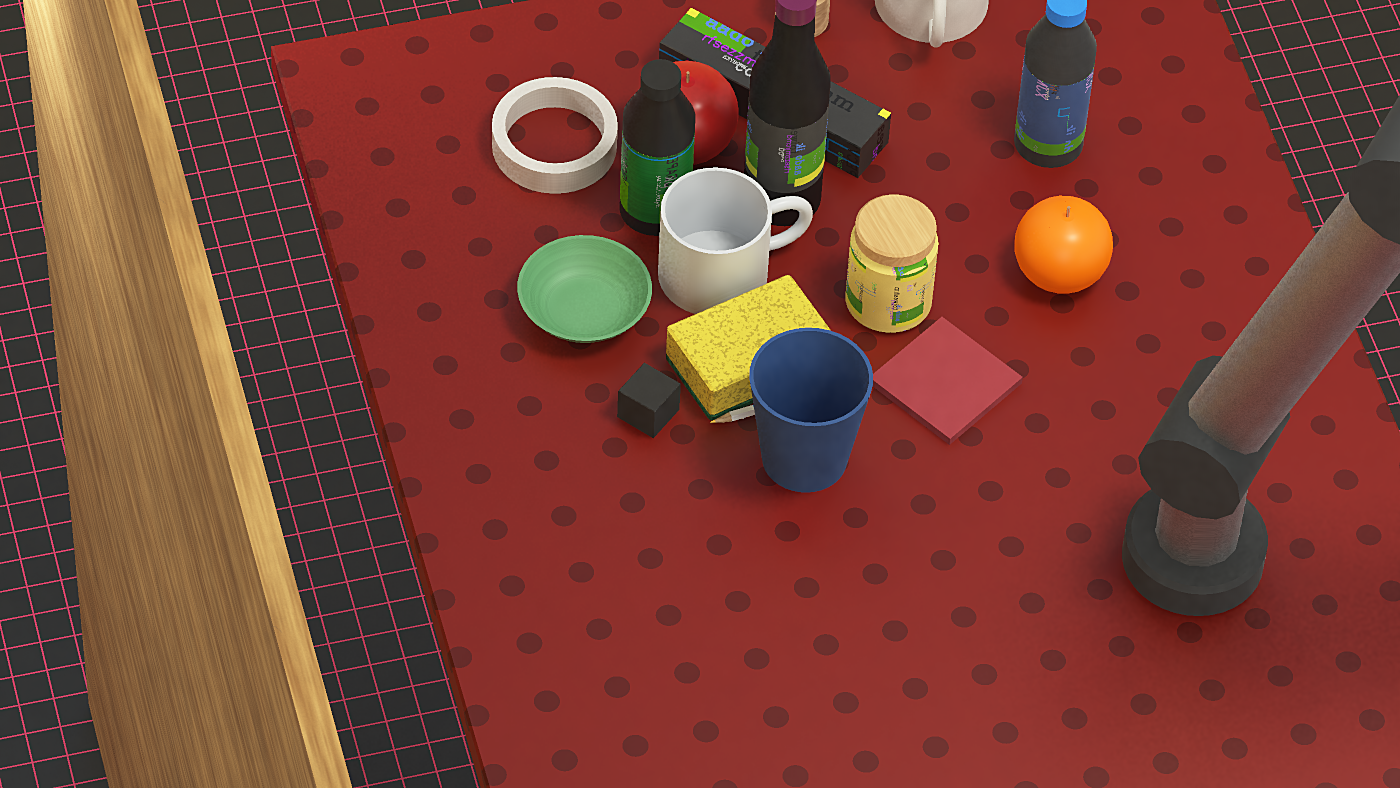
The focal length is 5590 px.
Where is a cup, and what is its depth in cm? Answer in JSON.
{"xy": [808, 405], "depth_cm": 411.1}
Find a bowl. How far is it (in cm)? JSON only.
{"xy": [584, 288], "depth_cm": 419.4}
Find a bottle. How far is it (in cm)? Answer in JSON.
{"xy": [789, 111], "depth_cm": 413.5}
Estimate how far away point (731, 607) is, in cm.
402.7
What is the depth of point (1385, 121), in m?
3.616
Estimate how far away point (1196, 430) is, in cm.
390.2
